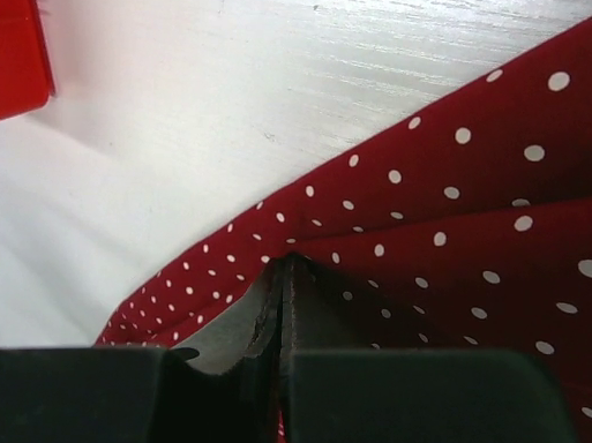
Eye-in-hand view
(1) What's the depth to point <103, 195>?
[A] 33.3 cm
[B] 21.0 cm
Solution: [B] 21.0 cm
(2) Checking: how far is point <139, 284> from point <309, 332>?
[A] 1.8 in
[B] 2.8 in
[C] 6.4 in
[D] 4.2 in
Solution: [C] 6.4 in
